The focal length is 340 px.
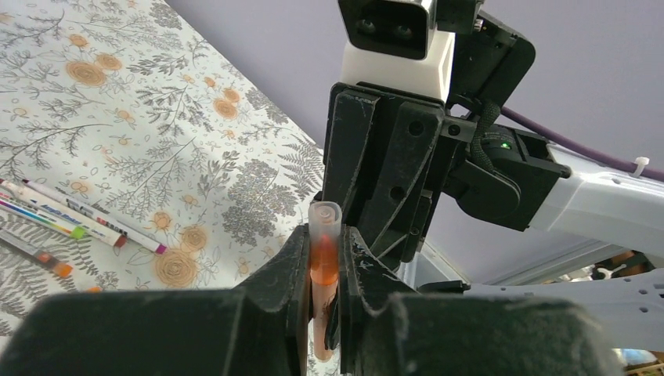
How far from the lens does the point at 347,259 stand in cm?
10.0

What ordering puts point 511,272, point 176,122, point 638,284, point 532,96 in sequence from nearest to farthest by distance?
point 638,284, point 176,122, point 532,96, point 511,272

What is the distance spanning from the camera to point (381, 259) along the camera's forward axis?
0.202 meters

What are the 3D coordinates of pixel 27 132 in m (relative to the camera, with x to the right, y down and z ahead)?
(-0.298, -0.057, 0.324)

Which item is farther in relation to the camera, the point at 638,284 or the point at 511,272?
the point at 511,272

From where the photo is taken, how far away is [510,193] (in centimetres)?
23.4

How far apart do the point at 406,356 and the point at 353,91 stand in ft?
0.512

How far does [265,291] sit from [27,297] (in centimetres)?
29.7

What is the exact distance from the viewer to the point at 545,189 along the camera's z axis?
0.238m

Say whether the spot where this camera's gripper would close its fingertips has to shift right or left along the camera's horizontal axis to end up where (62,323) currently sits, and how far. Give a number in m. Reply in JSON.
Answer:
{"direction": "left", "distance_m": 0.024}

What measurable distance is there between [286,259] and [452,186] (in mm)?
183

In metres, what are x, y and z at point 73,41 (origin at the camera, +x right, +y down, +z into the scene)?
(-0.323, -0.186, 0.414)

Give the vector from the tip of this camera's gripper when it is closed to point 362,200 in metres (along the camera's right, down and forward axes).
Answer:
(0.017, -0.014, 0.027)

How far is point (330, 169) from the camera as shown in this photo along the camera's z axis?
0.177 m

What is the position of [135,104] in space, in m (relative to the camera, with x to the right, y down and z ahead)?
(-0.252, -0.111, 0.425)

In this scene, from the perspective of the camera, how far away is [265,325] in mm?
45

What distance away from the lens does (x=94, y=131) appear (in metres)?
0.369

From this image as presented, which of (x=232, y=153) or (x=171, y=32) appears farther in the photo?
(x=171, y=32)

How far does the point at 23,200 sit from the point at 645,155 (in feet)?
2.635

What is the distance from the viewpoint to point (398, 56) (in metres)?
0.171

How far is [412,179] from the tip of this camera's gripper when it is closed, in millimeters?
50

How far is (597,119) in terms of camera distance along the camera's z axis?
0.524 m

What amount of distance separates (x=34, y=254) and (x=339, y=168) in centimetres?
27.1

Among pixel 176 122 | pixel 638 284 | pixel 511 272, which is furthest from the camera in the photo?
pixel 511 272

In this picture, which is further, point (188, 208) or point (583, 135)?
point (583, 135)

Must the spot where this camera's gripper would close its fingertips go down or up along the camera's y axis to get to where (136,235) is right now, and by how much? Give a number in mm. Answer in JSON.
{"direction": "down", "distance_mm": 24}

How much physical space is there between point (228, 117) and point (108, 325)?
53.1 cm
